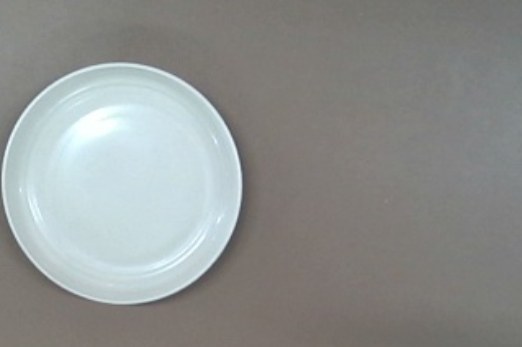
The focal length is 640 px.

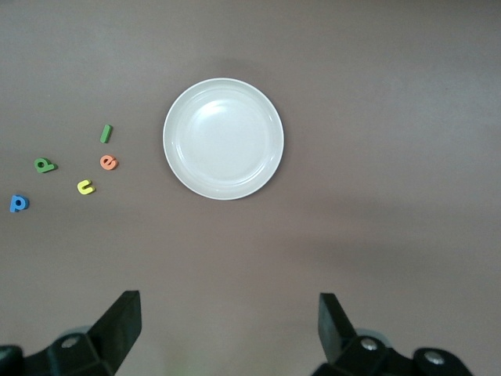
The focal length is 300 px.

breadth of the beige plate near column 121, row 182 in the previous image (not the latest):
20cm
